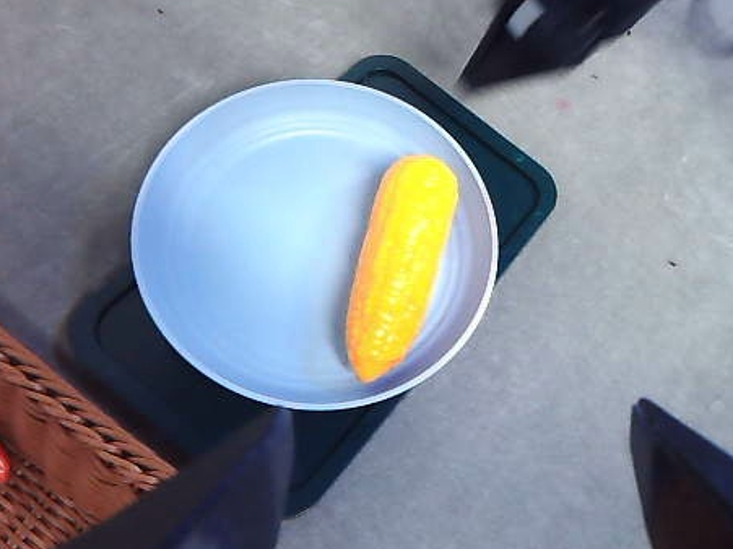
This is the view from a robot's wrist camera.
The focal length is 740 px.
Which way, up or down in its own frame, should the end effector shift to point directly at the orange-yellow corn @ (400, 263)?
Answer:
down
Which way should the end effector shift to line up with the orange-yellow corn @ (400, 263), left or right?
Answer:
left
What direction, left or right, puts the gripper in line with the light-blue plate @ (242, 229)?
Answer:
left
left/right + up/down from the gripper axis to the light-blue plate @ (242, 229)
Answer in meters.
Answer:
left by 0.13 m, then down by 0.07 m
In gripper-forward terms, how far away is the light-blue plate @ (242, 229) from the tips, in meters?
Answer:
0.31 m
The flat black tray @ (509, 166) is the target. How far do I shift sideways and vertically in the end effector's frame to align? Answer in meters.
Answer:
right by 0.03 m, then down by 0.05 m
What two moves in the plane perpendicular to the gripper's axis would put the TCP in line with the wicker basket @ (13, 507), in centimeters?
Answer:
left by 22 cm, then down by 17 cm
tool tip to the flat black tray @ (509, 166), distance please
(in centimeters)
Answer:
38 cm
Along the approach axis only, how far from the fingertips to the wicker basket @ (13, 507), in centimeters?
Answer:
18 cm
